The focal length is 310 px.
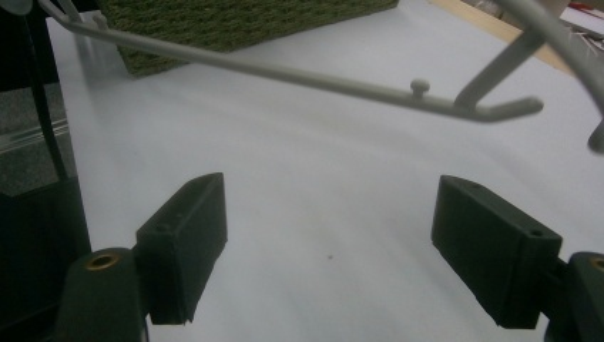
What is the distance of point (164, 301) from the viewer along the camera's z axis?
69 mm

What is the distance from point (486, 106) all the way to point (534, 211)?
0.124 meters

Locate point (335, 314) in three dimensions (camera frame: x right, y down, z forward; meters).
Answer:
(0.021, 0.088, 0.190)

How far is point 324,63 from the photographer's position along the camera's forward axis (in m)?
0.356

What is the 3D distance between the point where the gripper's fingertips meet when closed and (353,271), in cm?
11.5

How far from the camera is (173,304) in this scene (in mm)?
68

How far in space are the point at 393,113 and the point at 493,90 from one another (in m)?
0.121

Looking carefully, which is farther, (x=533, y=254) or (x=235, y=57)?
(x=235, y=57)

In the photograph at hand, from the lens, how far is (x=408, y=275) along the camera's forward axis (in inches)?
8.09

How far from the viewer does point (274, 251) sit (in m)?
0.214

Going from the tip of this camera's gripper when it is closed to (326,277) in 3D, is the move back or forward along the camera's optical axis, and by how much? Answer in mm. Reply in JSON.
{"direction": "forward", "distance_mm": 91}

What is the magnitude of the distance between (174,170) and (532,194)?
0.292 m

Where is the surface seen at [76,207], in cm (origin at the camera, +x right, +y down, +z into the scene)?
(-20.9, 3.4, 28.5)

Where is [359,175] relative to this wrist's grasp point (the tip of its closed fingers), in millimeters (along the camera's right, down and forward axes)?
(39, -2, 145)

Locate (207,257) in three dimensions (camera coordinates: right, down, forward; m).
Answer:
(-0.025, 0.023, 0.082)

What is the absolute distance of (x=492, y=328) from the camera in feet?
0.609

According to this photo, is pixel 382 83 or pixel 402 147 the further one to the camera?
pixel 382 83

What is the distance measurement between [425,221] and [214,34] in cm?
28.6

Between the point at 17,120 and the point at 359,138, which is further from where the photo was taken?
the point at 17,120

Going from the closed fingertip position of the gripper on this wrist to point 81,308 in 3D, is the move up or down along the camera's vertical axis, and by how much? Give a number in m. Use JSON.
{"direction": "down", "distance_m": 0.017}

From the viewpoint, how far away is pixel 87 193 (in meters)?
0.239

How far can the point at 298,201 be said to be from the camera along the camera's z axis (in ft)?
0.786

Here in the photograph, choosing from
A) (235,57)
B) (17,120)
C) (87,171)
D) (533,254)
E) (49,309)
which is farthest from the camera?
(17,120)

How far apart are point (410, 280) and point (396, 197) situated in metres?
0.065

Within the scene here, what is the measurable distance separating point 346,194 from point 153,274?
0.191 m

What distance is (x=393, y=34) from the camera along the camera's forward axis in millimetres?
401

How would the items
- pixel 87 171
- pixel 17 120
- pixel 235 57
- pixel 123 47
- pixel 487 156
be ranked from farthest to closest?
pixel 17 120 > pixel 235 57 > pixel 123 47 > pixel 487 156 > pixel 87 171
